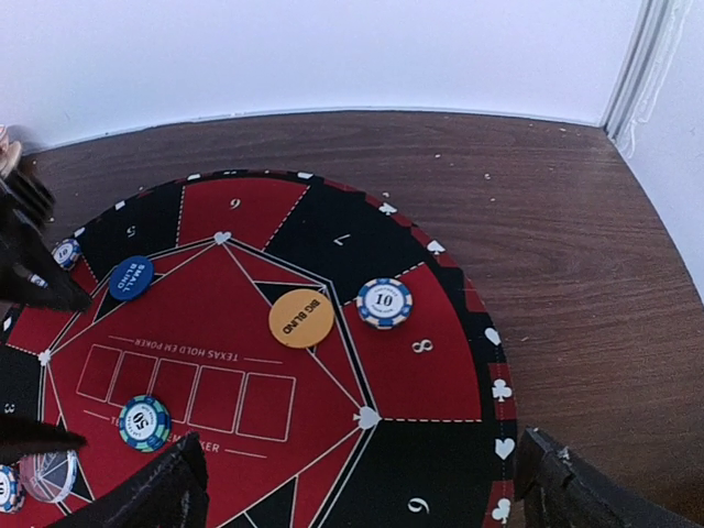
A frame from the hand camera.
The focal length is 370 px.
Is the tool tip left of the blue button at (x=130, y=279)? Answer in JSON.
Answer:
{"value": false}
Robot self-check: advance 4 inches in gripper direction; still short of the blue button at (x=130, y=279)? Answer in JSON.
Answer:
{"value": true}
